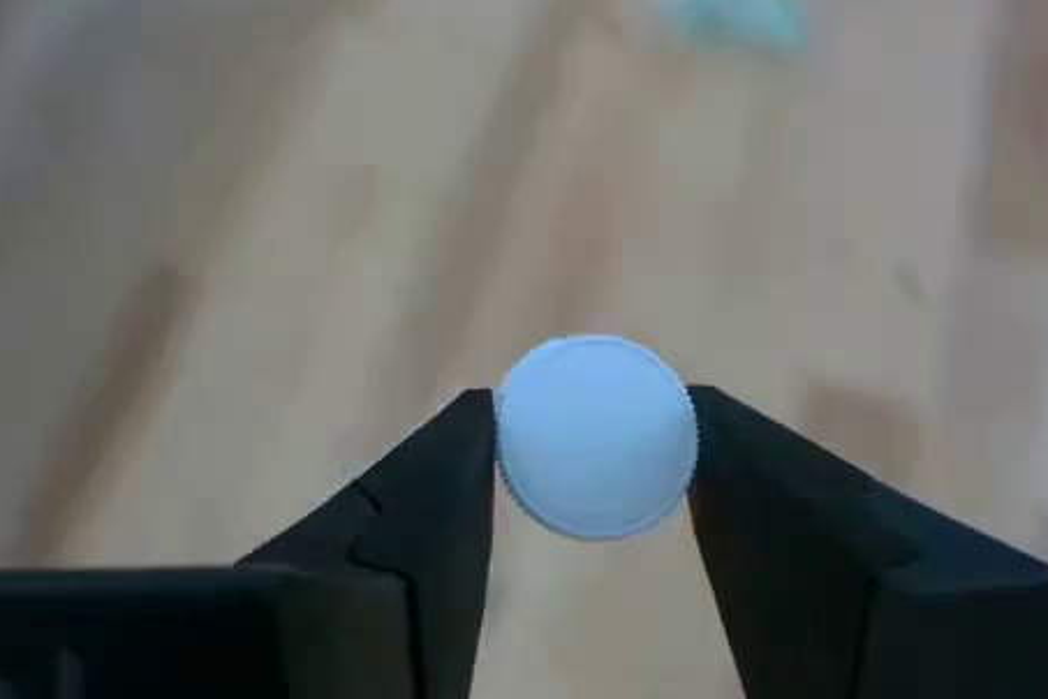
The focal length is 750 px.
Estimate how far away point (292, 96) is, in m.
0.391
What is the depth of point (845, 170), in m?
0.339
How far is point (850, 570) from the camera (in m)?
0.061
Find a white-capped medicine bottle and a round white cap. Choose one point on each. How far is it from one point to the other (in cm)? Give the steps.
White-capped medicine bottle: pixel (595, 436), depth ≈ 9.5 cm
Round white cap: pixel (521, 445), depth ≈ 9.4 cm
Offset in the image plane ≈ 0.9 cm
Depth offset = 9.5 - 9.4 = 0.1 cm
Straight-line distance = √(offset in the image plane² + depth offset²) = √(0.9² + 0.1²) = 0.9 cm
